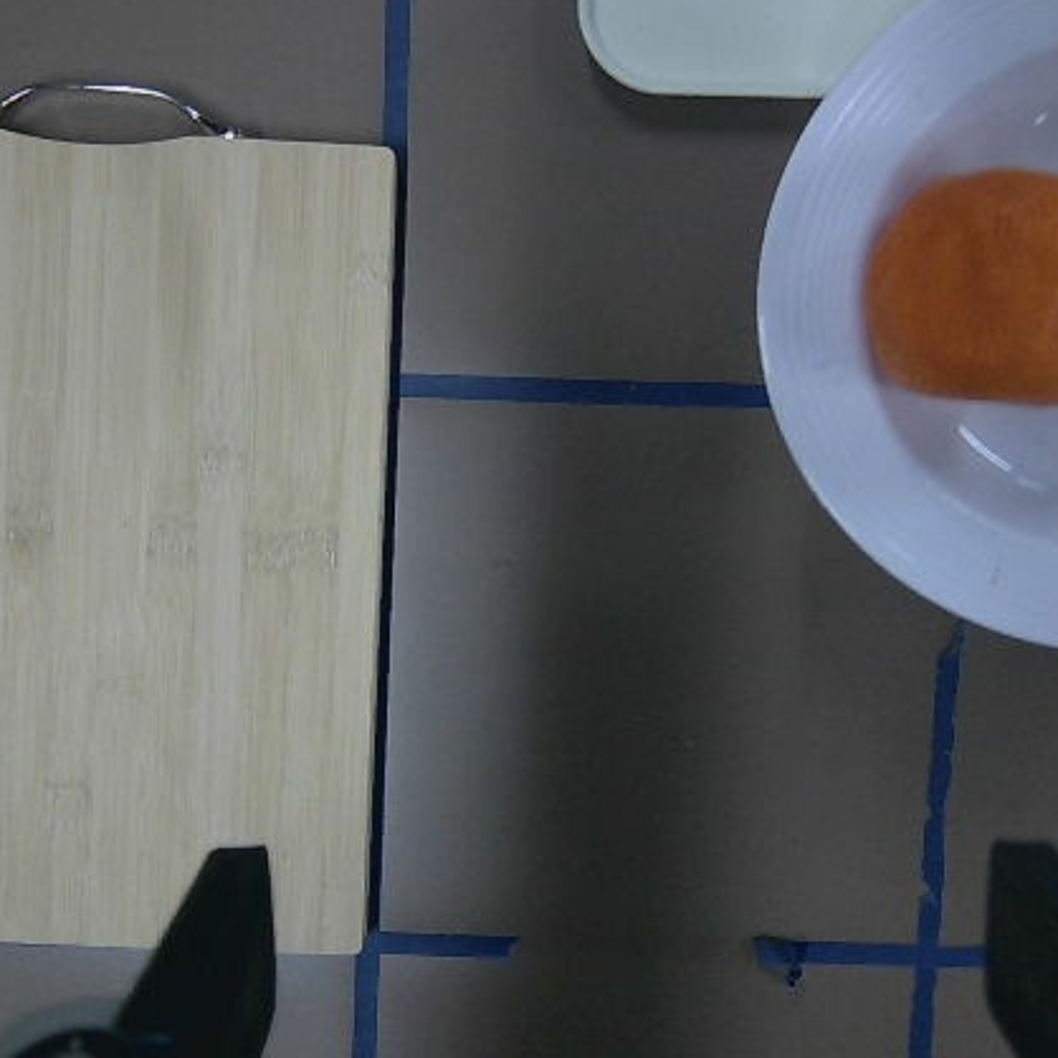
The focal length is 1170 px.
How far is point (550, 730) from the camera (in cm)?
49.3
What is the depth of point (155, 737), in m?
0.473
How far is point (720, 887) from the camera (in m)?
0.500
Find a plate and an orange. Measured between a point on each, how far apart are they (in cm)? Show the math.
Plate: pixel (1031, 575), depth: about 44.3 cm
Orange: pixel (998, 287), depth: about 41.8 cm
Difference in the image plane: about 10.8 cm
Depth difference = 44.3 - 41.8 = 2.5 cm
Total distance = sqrt(difference in the image plane^2 + depth difference^2) = sqrt(10.8^2 + 2.5^2) = 11.1 cm
